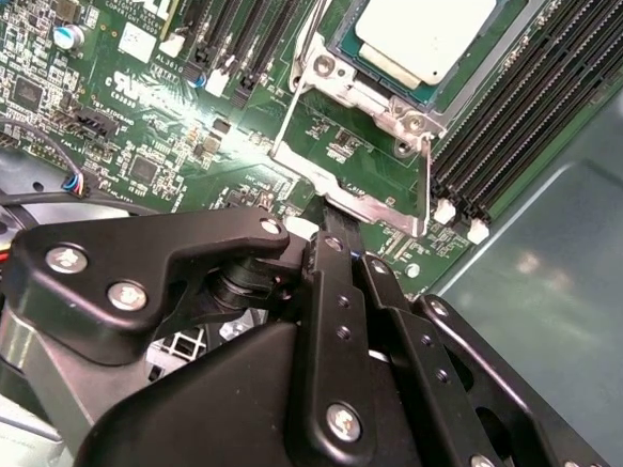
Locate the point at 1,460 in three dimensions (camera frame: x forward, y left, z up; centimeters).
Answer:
(18.9, 14.4, -10.5)

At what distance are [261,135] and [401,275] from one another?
0.107 metres

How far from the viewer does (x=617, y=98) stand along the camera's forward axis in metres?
0.184

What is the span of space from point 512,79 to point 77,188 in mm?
196

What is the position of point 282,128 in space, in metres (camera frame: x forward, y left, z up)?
(0.188, 0.013, 0.046)

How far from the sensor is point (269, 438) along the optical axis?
6.2 centimetres

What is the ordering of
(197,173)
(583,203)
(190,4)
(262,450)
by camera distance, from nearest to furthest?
(262,450) < (190,4) < (583,203) < (197,173)

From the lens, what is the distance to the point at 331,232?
141 mm

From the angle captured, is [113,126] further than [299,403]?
Yes

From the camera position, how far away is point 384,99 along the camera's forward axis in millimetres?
180

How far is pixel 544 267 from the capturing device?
17.8 cm

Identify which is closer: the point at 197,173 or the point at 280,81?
the point at 280,81

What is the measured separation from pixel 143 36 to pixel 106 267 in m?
0.139

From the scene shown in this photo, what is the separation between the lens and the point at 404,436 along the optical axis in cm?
7.5

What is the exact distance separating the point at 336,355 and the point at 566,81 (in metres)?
0.170

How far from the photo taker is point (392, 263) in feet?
0.754

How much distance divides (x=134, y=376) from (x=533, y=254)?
0.174 m

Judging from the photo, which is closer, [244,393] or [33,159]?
[244,393]

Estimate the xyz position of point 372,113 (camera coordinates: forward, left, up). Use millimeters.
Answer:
(186, -26, 52)

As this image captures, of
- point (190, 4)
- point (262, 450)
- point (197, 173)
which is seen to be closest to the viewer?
point (262, 450)

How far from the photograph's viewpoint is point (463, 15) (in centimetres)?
16.3

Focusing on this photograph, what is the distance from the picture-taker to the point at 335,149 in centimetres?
19.8

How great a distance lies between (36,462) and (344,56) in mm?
227
